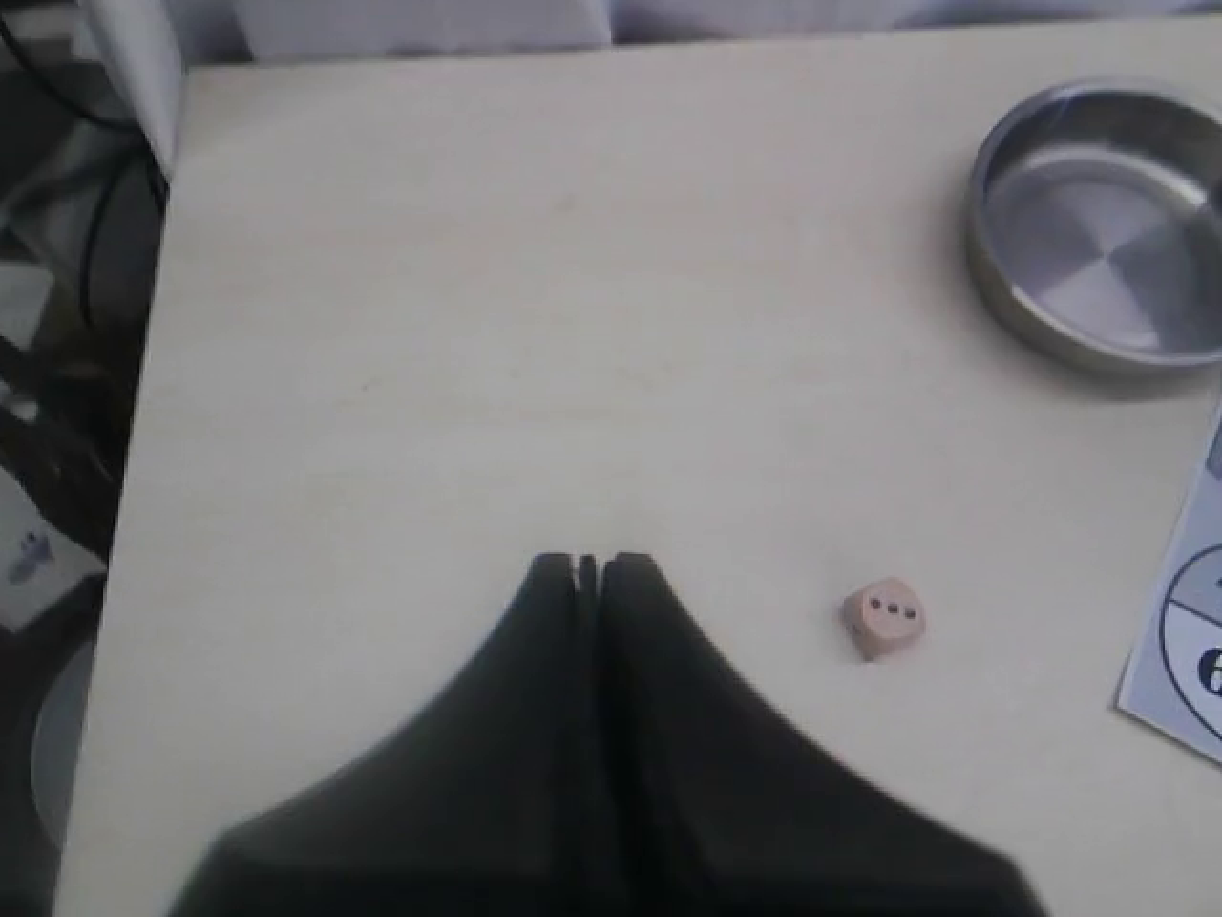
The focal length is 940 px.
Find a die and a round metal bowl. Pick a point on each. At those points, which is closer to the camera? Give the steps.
Die: pixel (884, 612), depth ≈ 45.0 cm
Round metal bowl: pixel (1096, 180), depth ≈ 57.4 cm
Depths: 45.0 < 57.4
Closer: die
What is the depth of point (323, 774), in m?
0.45
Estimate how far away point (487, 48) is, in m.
0.64
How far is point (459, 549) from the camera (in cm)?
49.8
